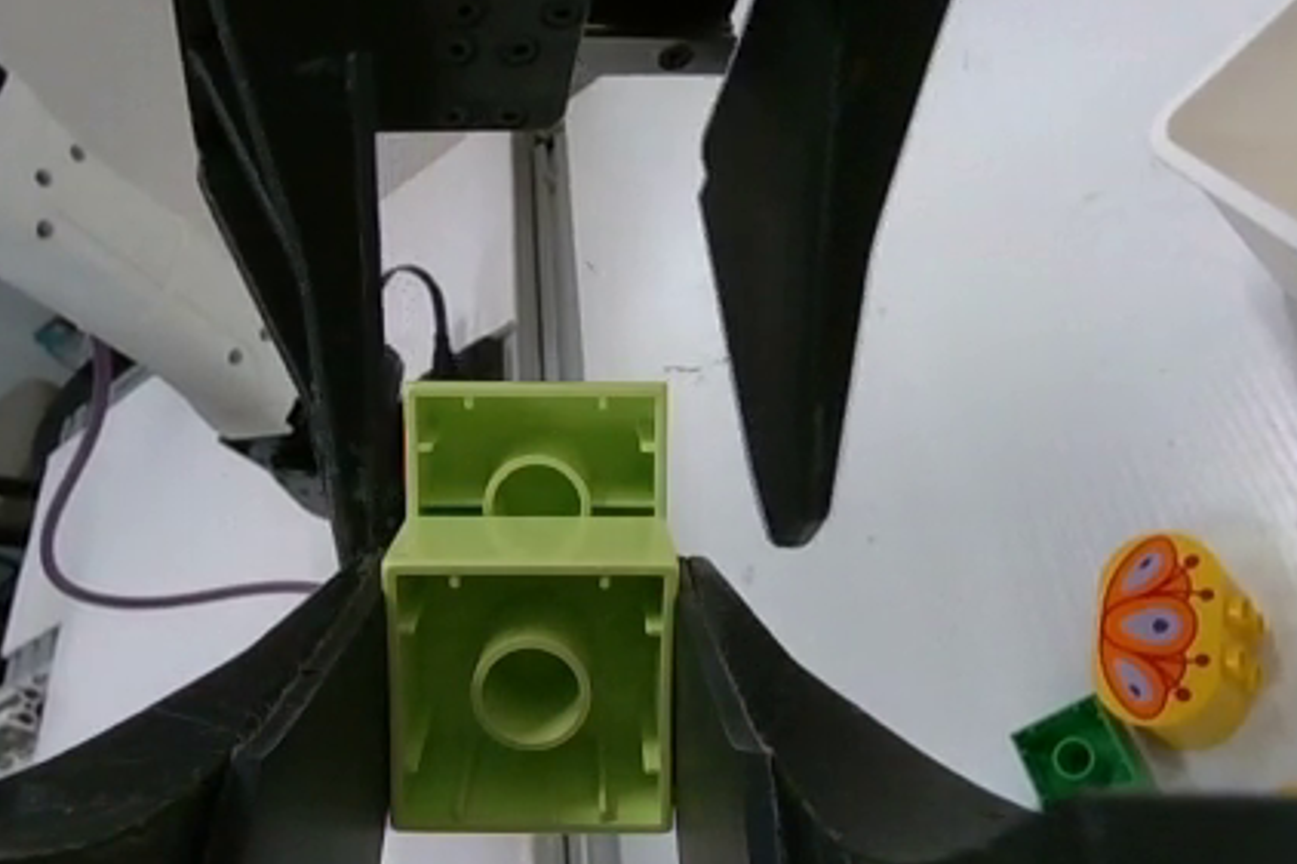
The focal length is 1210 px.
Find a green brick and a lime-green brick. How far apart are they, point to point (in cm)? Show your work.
Green brick: at (1080, 751), depth ≈ 38.9 cm
Lime-green brick: at (533, 616), depth ≈ 13.1 cm
Gap across the image ≈ 18.7 cm
Depth gap = 38.9 - 13.1 = 25.8 cm
Distance = sqrt(gap across the image^2 + depth gap^2) = sqrt(18.7^2 + 25.8^2) = 31.9 cm
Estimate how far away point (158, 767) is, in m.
0.080
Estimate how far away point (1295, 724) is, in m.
0.365
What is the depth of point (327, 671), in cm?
10.2
